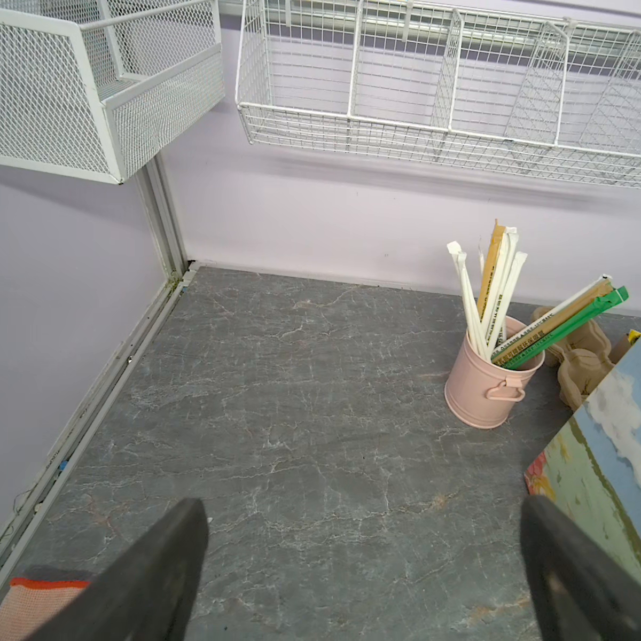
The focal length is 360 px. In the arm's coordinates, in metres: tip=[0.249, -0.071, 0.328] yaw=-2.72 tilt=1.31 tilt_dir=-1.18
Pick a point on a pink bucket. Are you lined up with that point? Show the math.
Pink bucket: pixel (484, 389)
Going straight down, the gripper lands: below the image
Offset right in the image ≈ 0.187 m
Offset up in the image ≈ 0.237 m
Image right, in the arm's axes = (cos(yaw), sin(yaw)) = (cos(-2.72), sin(-2.72)) = (-0.912, -0.409)
Image up, in the arm's axes = (-sin(yaw), cos(yaw)) = (0.409, -0.912)
Move = offset right × image right + offset up × image up = 0.187 × (-0.912, -0.409) + 0.237 × (0.409, -0.912) = (-0.074, -0.293) m
Target = tip + move = (0.249, -0.071) + (-0.074, -0.293) = (0.175, -0.364) m
Length of the move = √((-0.074)² + (-0.293)²) = 0.302 m
Lined up (within 0.02 m)? 0.302 ≥ 0.02, so no
